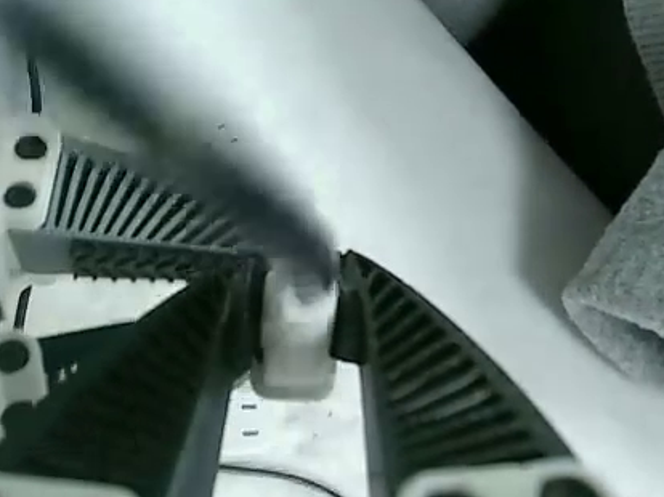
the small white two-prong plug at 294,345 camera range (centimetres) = 12.2
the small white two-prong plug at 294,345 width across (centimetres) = 1.2
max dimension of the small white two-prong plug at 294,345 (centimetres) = 2.1
